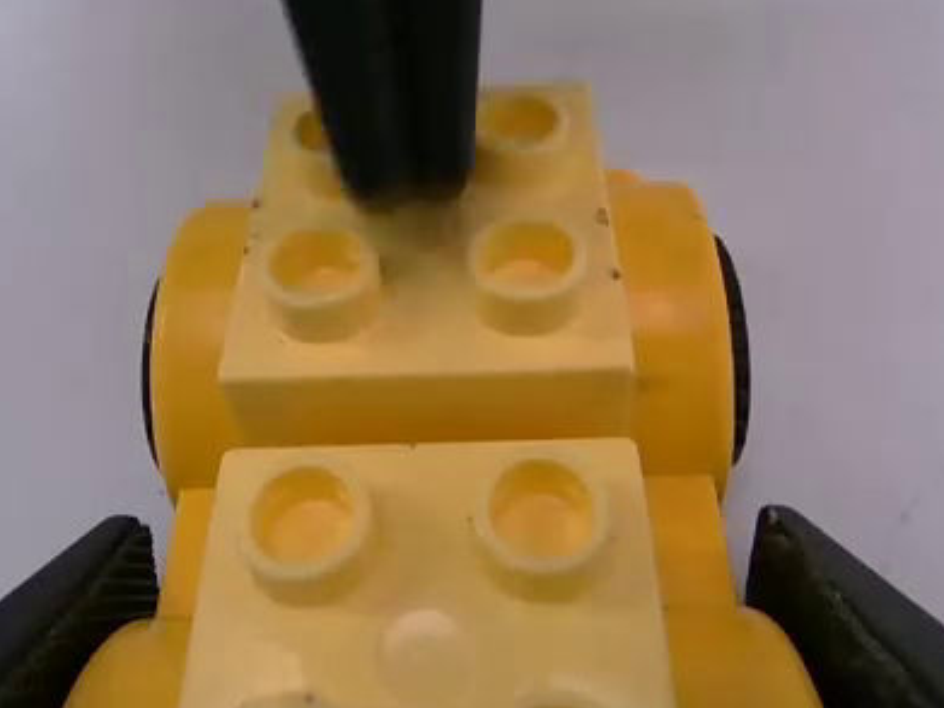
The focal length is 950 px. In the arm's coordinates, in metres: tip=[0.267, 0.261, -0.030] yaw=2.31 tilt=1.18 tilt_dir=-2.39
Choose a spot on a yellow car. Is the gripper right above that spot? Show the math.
Yellow car: pixel (426, 380)
Going straight down, the gripper lands at: (447, 566)
Error right in the image ≈ 0.000 m
Error up in the image ≈ 0.001 m
Image right, in the arm's axes = (cos(yaw), sin(yaw)) = (cos(2.31), sin(2.31)) = (-0.674, 0.739)
Image up, in the arm's axes = (-sin(yaw), cos(yaw)) = (-0.739, -0.674)
Move = error right × image right + error up × image up = 0.000 × (-0.674, 0.739) + 0.001 × (-0.739, -0.674) = (-0.001, -0.001) m
New position = tip + move = (0.267, 0.261) + (-0.001, -0.001) = (0.266, 0.260) m
Distance to move = √((-0.001)² + (-0.001)²) = 0.001 m
Lined up (within 0.02 m)? 0.001 < 0.02, so yes
